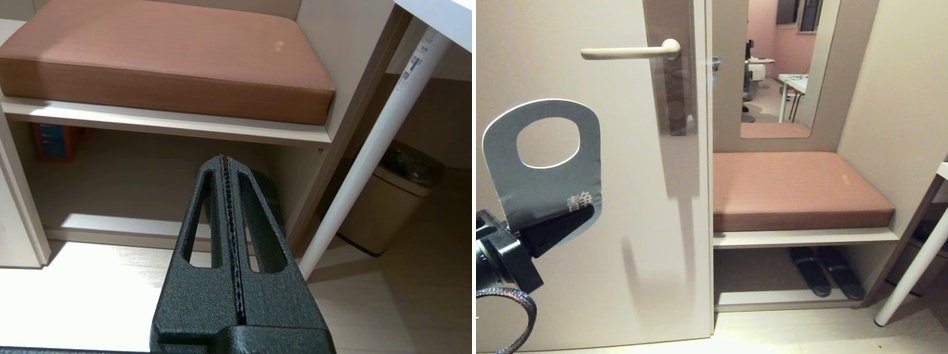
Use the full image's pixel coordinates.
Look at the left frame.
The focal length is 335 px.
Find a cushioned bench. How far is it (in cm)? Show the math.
Position in the image: (164, 57)
Endpoints: (5, 41), (325, 71)
Size in pixels = √((325 - 5)² + (71 - 41)²) = 321 px
Physical size ≈ 65.2 cm
Distance from the camera = focal length × physical size / size in pixels = 335 × 65.2 / 321 = 68.0 cm
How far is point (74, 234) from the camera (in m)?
0.926
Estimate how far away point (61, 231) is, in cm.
91.5
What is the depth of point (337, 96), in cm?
65.7
